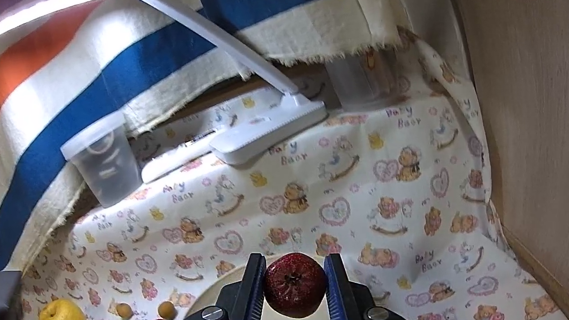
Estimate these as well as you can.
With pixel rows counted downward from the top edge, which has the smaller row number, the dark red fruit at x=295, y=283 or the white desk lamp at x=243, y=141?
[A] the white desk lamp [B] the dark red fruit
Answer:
[A]
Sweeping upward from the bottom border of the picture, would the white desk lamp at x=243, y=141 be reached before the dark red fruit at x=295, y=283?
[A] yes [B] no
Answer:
[B]
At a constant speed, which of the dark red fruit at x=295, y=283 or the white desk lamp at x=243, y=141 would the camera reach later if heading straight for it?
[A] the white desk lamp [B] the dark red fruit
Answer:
[A]
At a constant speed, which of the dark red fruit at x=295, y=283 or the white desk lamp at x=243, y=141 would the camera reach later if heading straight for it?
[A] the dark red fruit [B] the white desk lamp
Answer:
[B]
